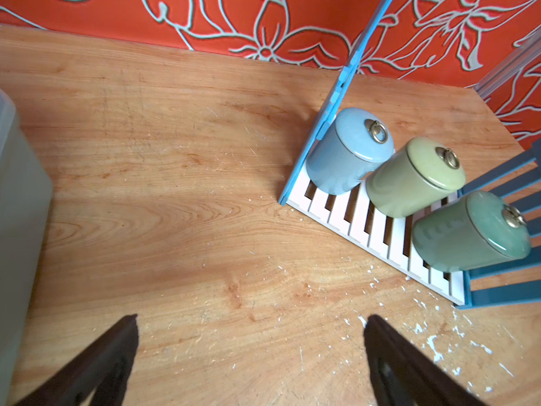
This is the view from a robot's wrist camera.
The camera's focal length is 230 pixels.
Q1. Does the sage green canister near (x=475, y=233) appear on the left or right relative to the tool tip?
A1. Confirmed: right.

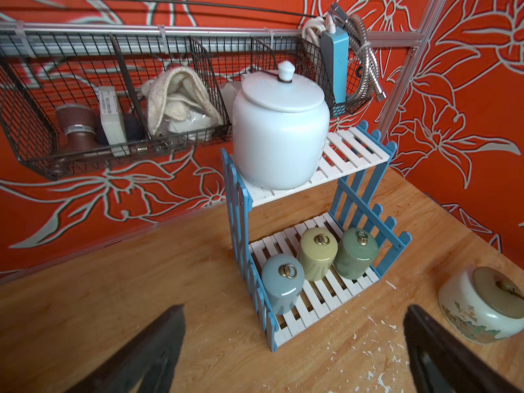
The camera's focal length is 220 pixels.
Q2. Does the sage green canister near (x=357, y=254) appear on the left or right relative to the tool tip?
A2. Confirmed: right.

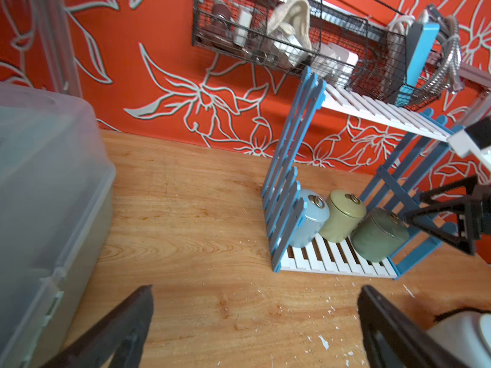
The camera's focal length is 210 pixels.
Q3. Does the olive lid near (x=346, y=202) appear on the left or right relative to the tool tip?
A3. Confirmed: right.

